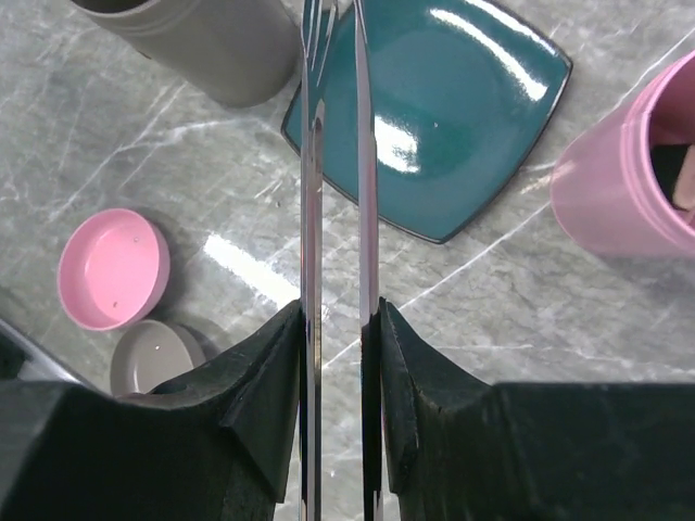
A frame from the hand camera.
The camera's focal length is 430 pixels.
**Question:** Where along the depth axis is point [143, 39], counting from the camera?
**Answer:** 259 mm.

**Question:** which is nearer, the pink container at [619, 195] or point [668, 121]
**Answer:** The pink container at [619, 195].

**Question:** Need depth of point [34, 85] from the camera.
**Answer:** 430 mm.

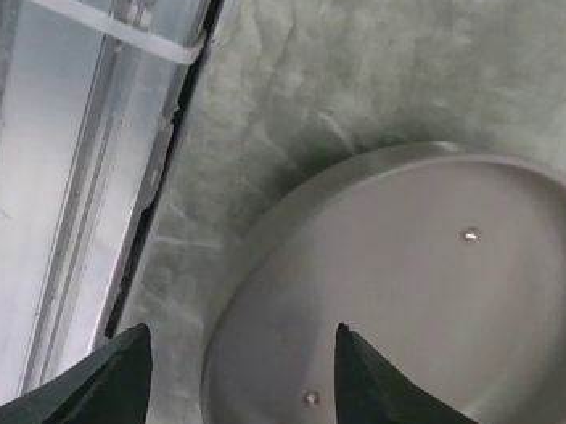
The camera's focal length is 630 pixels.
**Question:** Where along the depth axis is the grey lid at [442, 301], counting from the camera?
**Answer:** 179 mm.

**Question:** which is nearer, point [409, 317] or point [253, 47]
**Answer:** Point [253, 47].

**Question:** Need depth of point [155, 61] from the camera.
**Answer:** 157 mm.

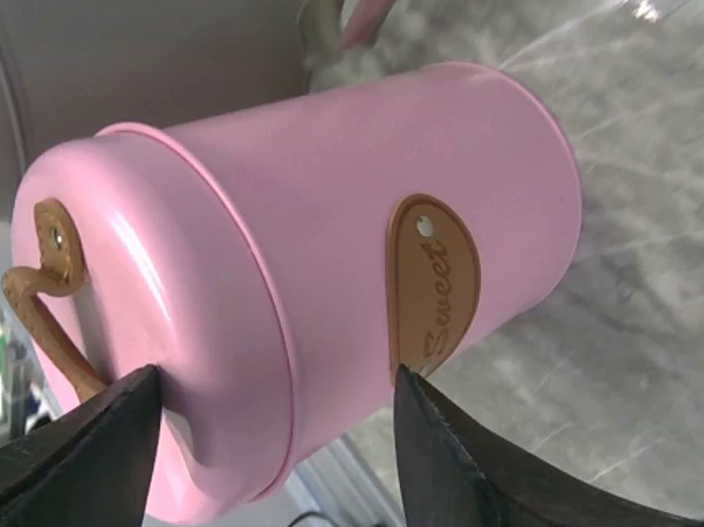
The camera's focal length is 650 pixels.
**Question:** Where along the depth axis is the brown loop handle at [43, 322], counting from the camera?
**Answer:** 143 mm.

**Question:** which is nearer, point [476, 141] or point [180, 289]
**Answer:** Point [180, 289].

**Question:** Need depth of the brown label at [437, 283] from the camera.
**Answer:** 163 mm.

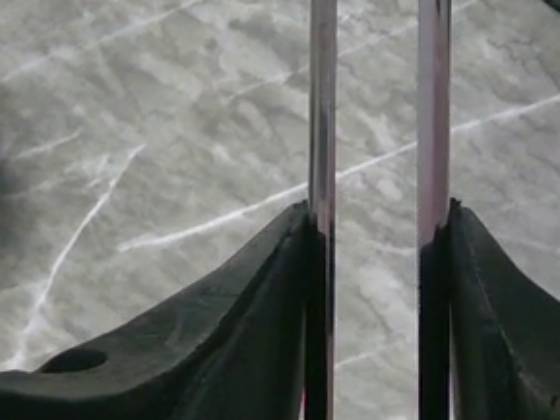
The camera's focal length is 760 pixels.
**Question:** Where along the depth axis is point [351, 161], counting from the camera?
**Answer:** 274 mm.

**Question:** which is nearer, point [134, 291] or point [409, 146]
**Answer:** Point [409, 146].

**Question:** Need depth of point [483, 179] from the camera.
**Answer:** 261 mm.

